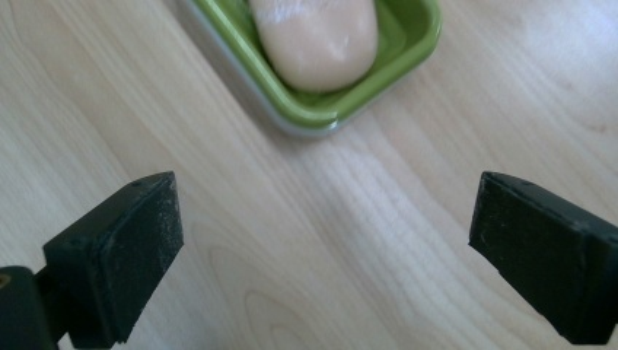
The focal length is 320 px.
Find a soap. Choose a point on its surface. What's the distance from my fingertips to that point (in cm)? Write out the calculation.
Where the fingertips would meet: pixel (333, 193), depth ≈ 11.2 cm
Soap: pixel (315, 40), depth ≈ 14.4 cm
Ahead = object depth - fingertip depth = 14.4 - 11.2 = 3.2 cm
Right of the fingertips ≈ -0.6 cm
Down from the fingertips ≈ -6.8 cm
Total distance = √(ahead² + right² + down²) = √(3.2² + (-0.6)² + (-6.8)²) = 7.5 cm
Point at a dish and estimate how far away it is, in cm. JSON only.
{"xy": [408, 50], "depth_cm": 14.7}
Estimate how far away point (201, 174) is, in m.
0.166
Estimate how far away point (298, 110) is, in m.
0.138
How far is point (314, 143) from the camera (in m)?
0.174
